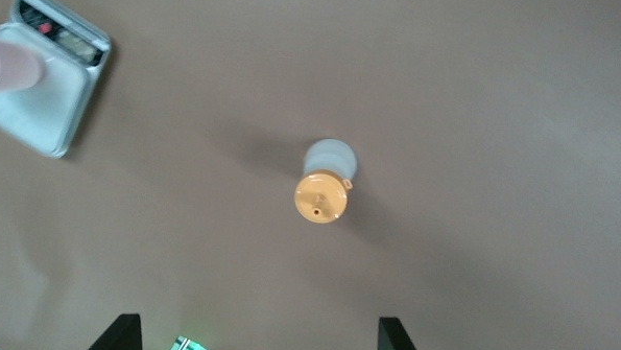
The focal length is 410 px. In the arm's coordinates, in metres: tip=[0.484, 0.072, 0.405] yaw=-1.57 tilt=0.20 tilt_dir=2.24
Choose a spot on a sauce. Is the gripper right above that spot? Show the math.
Sauce: pixel (323, 182)
Going straight down, the gripper lands at: (316, 177)
Offset right in the image ≈ 0.006 m
Offset up in the image ≈ -0.004 m
Image right, in the arm's axes = (cos(yaw), sin(yaw)) = (cos(-1.57), sin(-1.57)) = (0.001, -1.000)
Image up, in the arm's axes = (-sin(yaw), cos(yaw)) = (1.000, 0.001)
Move = offset right · image right + offset up · image up = 0.006 · (0.001, -1.000) + (-0.004) · (1.000, 0.001) = (-0.004, -0.006) m
Goal = tip + move = (0.484, 0.072) + (-0.004, -0.006) = (0.480, 0.066) m
Length of the move = √((-0.004)² + (-0.006)²) = 0.007 m
Lined up (within 0.02 m)? 0.007 < 0.02, so yes
